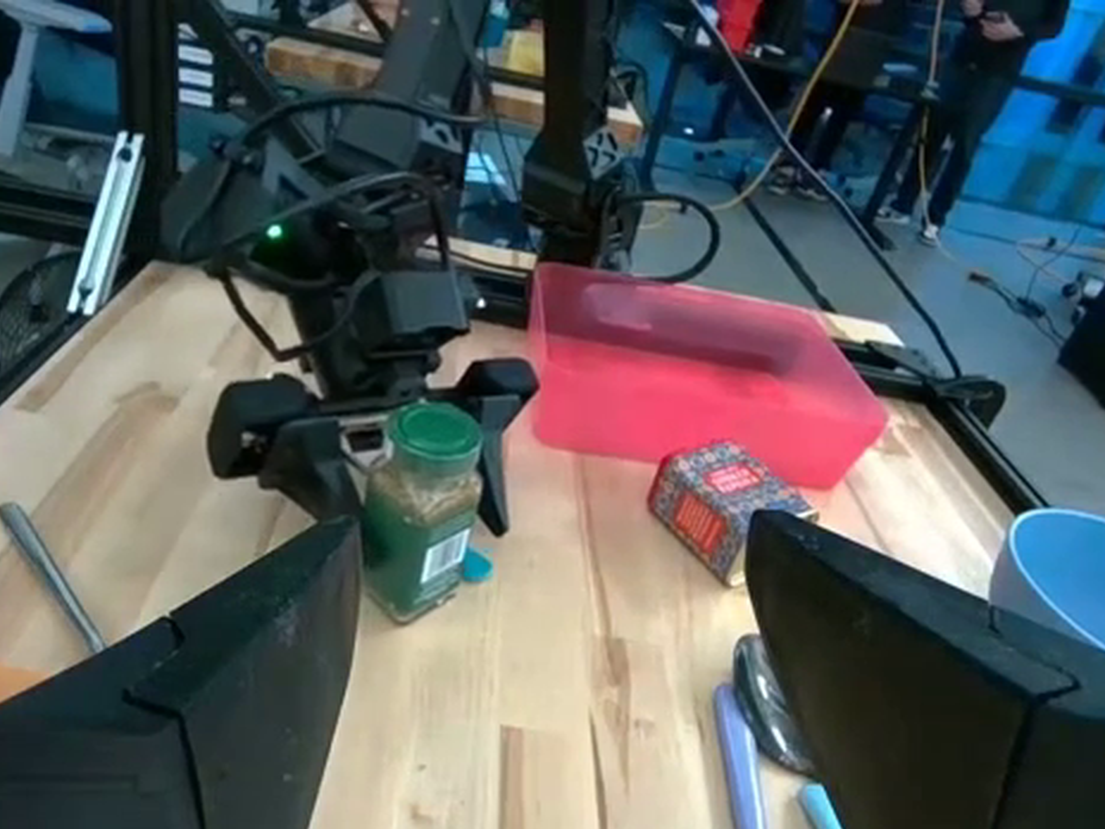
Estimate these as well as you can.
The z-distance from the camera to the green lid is 356 mm.
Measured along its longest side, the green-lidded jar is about 111 mm.
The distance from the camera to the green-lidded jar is 352 mm.
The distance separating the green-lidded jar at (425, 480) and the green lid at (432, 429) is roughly 23 mm.
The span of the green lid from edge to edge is 40 mm.
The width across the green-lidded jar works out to 53 mm.
